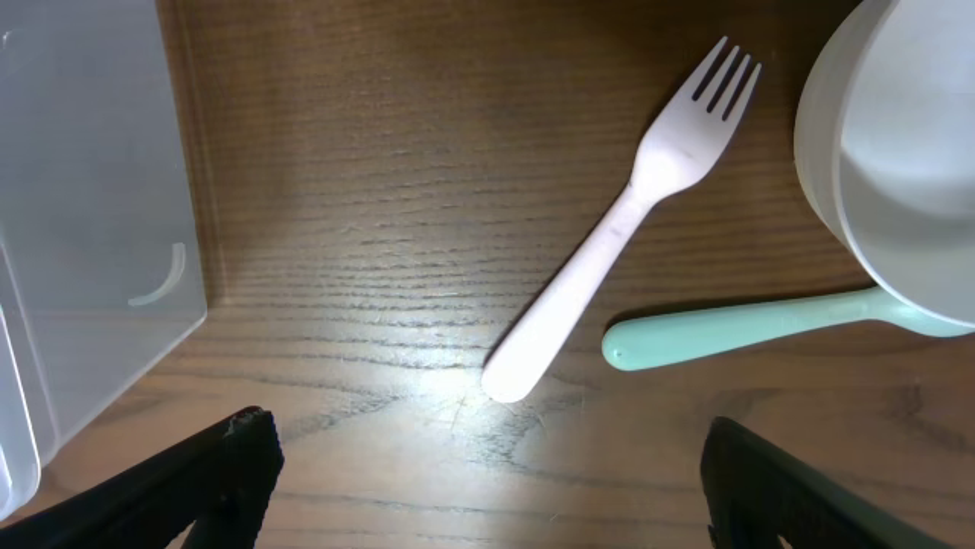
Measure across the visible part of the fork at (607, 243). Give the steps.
True size ≈ 16.0 cm
Endpoints: (492, 398), (748, 57)
Size in the image = sqrt((748 - 492)^2 + (398 - 57)^2) = 426 px
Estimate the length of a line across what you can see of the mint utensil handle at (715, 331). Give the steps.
True size ≈ 10.8 cm
Endpoints: (604, 350), (886, 303)
Size in the image = sqrt((886 - 604)^2 + (350 - 303)^2) = 286 px
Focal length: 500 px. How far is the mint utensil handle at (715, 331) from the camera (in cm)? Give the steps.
Depth = focal length * true size / size in the image = 500 * 10.8 / 286 = 18.9 cm
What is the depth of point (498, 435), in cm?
22.4
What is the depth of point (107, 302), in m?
0.16
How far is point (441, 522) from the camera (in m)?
0.24
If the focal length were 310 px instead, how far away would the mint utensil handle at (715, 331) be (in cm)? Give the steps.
Depth = focal length * true size / size in the image = 310 * 10.8 / 286 = 11.7 cm
